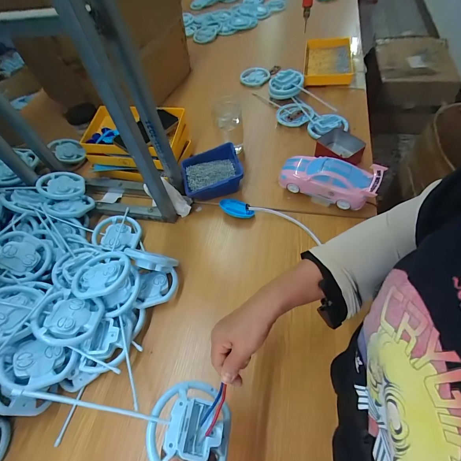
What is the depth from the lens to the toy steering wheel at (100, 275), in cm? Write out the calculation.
Opposite edges: (71, 291), (130, 261)
True size across the line of sight ≈ 11.9 cm
Apparent size = sqrt((130 - 71)^2 + (291 - 261)^2) = 66 px
Focal length ≈ 280 px
Depth = focal length * true size / apparent size = 280 * 11.9 / 66 = 50.5 cm
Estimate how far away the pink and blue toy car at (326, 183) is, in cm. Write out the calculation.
Opposite edges: (279, 175), (377, 190)
True size across the line of sight ≈ 20.7 cm
Apparent size = sqrt((377 - 279)^2 + (190 - 175)^2) = 99 px
Depth = focal length * true size / apparent size = 280 * 20.7 / 99 = 58.5 cm
